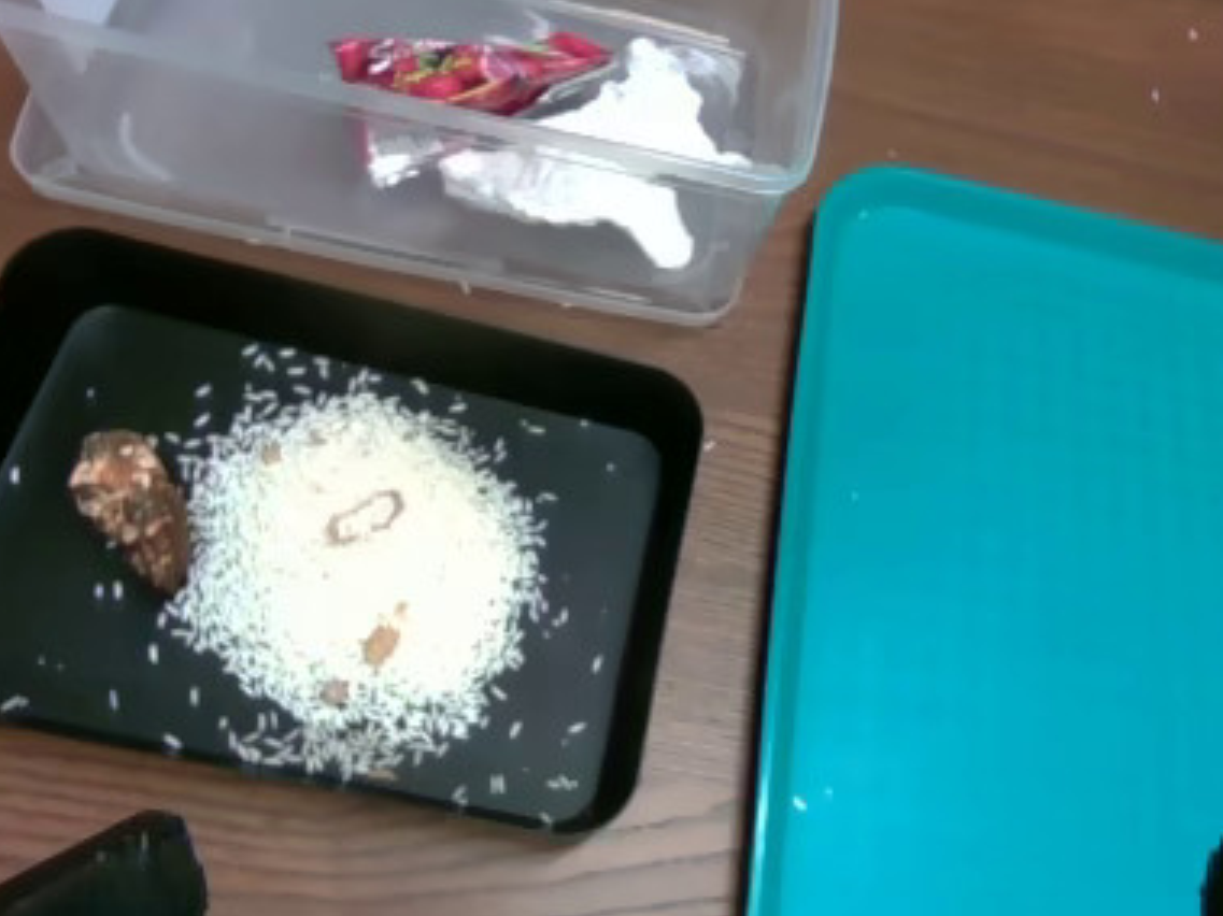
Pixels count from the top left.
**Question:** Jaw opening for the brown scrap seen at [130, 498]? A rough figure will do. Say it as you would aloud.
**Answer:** Three centimetres.

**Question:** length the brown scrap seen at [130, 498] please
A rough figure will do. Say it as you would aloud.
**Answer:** Six centimetres.

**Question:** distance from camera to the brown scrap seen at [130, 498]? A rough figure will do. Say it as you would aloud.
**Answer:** Thirty-eight centimetres.

